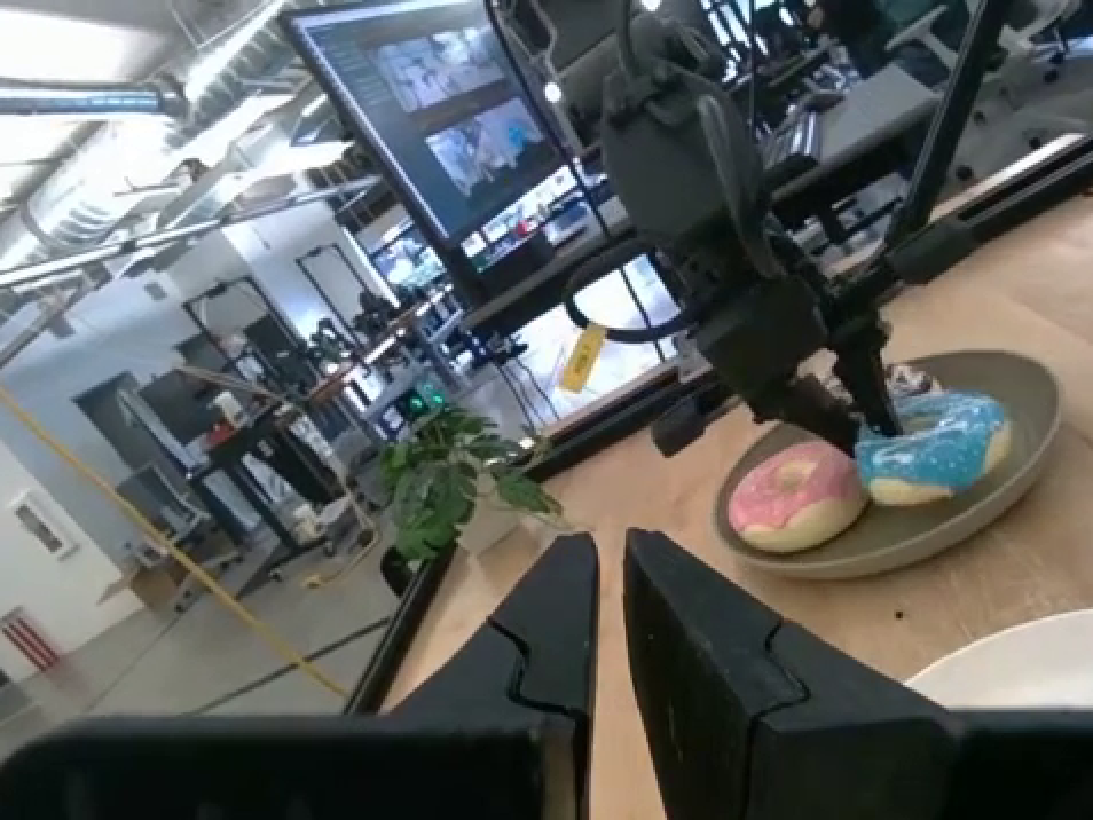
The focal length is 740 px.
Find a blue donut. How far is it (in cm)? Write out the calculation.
Position in the image: (926, 466)
Opposite edges: (855, 458), (1009, 436)
Apparent span = √((1009 − 855)² + (458 − 436)²) = 156 px
Actual span ≈ 7.3 cm
Depth = focal length × actual span ÷ apparent span = 740 × 7.3 ÷ 156 = 34.6 cm
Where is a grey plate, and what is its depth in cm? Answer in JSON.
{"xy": [897, 537], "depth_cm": 37.8}
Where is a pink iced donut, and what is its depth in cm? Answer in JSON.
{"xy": [798, 500], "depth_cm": 41.2}
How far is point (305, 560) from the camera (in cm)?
385.2
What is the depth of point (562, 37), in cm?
40.1
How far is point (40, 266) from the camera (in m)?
4.04
